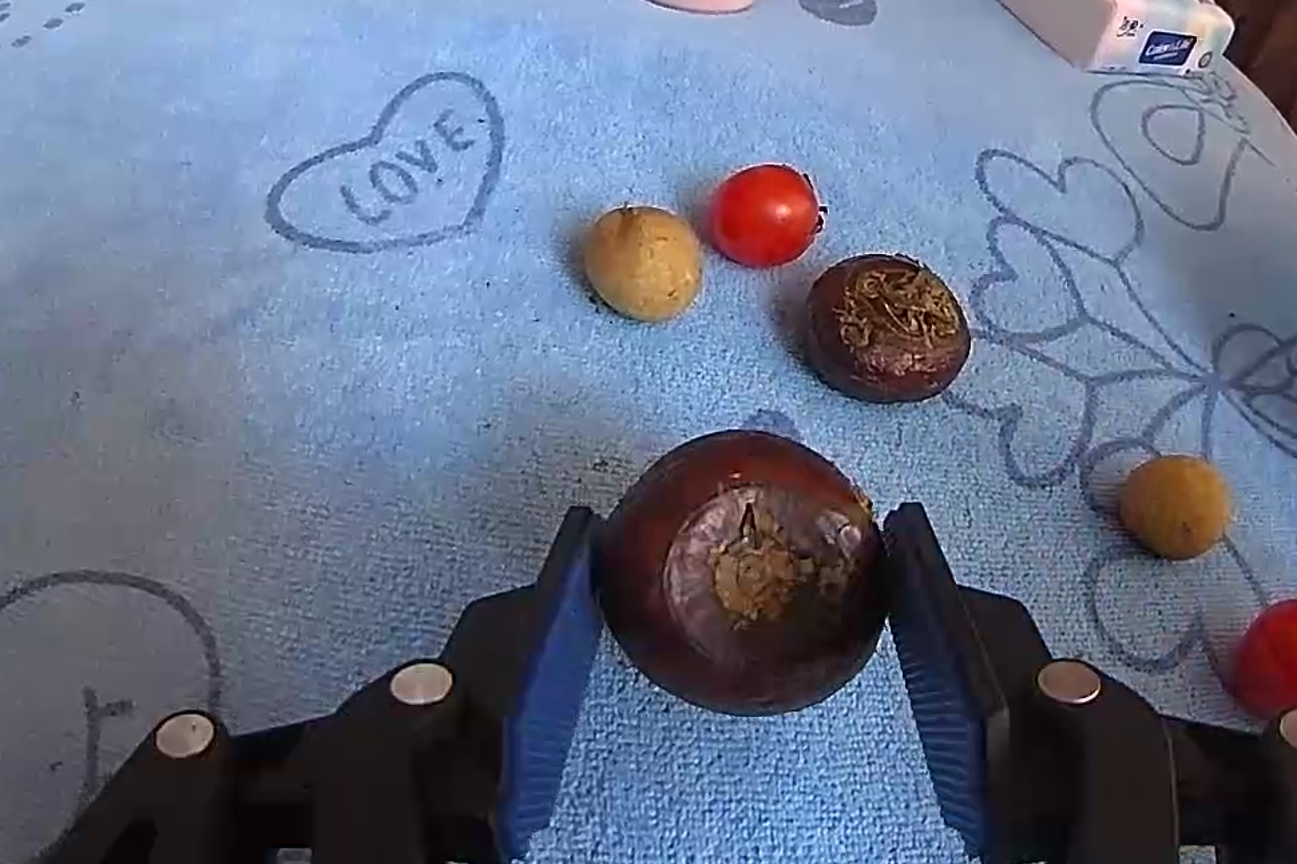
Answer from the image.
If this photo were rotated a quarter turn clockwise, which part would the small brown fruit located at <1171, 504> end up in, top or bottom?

bottom

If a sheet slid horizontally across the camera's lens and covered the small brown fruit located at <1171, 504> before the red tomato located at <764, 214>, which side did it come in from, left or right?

right

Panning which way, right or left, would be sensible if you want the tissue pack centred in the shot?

right

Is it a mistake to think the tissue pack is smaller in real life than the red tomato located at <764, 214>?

yes

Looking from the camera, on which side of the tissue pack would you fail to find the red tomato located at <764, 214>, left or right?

right

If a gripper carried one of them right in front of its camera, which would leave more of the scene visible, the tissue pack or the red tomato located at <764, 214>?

the red tomato

